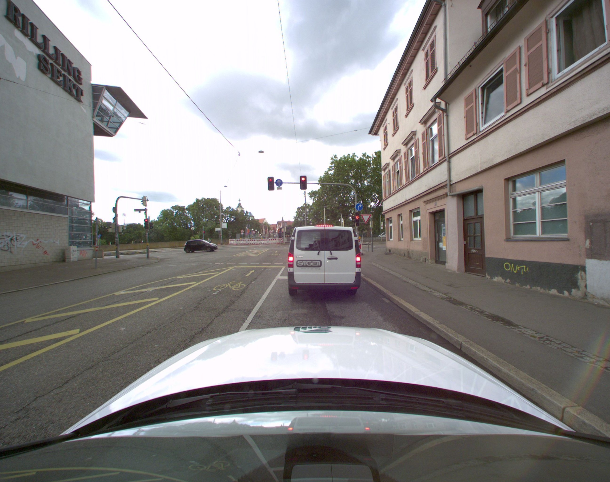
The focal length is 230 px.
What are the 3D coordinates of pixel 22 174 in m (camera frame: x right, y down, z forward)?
(-15.79, -3.54, 12.54)

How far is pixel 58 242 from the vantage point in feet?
52.8

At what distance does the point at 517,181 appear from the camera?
656 centimetres

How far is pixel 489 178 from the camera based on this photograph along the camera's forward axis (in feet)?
24.3

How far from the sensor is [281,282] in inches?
314

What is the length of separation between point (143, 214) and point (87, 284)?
10712 mm

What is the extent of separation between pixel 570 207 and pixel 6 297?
1536cm

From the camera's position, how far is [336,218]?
4940 cm

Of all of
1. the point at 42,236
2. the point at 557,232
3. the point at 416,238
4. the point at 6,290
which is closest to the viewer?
the point at 557,232

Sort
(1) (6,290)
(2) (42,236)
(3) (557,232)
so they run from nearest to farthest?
(3) (557,232)
(1) (6,290)
(2) (42,236)

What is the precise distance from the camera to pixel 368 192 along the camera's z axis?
45878 millimetres

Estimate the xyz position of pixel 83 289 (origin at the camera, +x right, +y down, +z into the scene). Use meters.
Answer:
(-7.42, 1.62, 7.51)

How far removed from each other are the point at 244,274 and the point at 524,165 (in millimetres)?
9918

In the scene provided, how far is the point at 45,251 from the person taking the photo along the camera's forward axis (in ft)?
49.2

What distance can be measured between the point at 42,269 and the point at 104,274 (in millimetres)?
5079

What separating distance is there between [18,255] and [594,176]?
80.4 ft

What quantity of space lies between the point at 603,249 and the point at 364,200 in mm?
39602

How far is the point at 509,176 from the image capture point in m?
6.68

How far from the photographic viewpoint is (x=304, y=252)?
558cm

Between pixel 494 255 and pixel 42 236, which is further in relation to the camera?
pixel 42 236

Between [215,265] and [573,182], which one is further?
[215,265]

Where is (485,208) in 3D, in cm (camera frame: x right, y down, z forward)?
(584, -102, 758)

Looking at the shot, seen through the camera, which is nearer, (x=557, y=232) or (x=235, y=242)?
(x=557, y=232)
